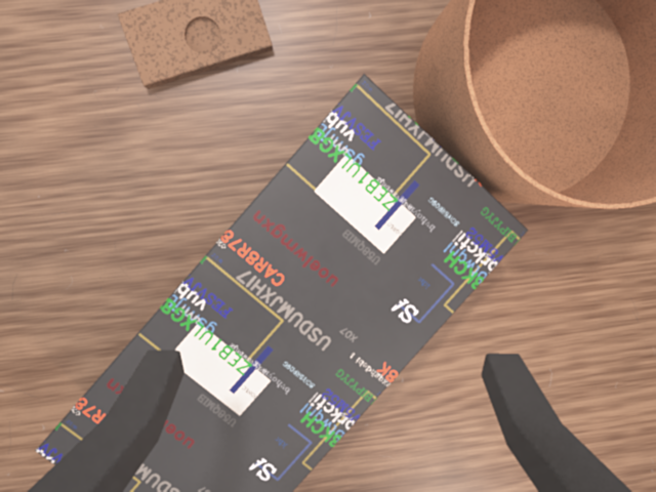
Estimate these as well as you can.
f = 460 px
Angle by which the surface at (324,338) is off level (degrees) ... 0
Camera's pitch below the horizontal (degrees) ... 82
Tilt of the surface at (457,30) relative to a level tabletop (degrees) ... 90
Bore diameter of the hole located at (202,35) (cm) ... 2
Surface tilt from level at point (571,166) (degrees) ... 0
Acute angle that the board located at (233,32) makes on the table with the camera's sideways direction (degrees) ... 18
